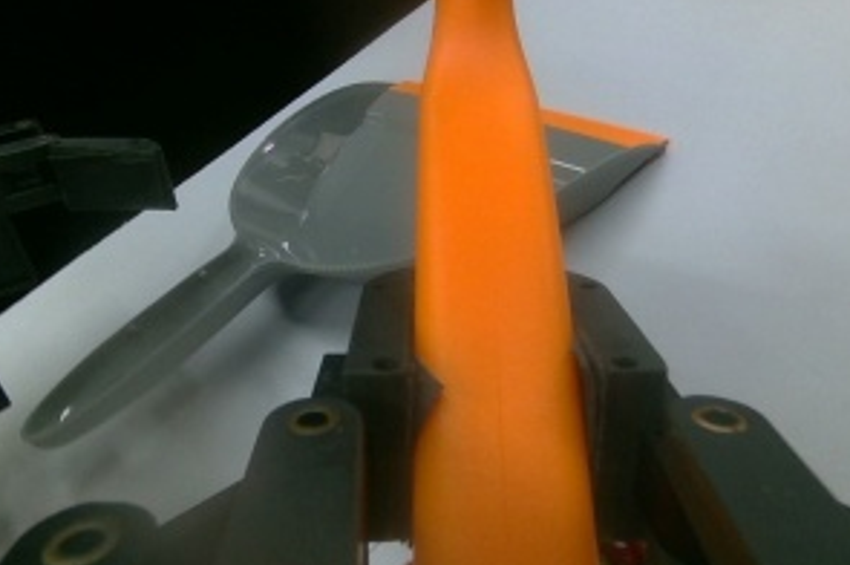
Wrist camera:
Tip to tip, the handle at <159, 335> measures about 10 cm.
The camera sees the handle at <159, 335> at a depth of 23 cm.
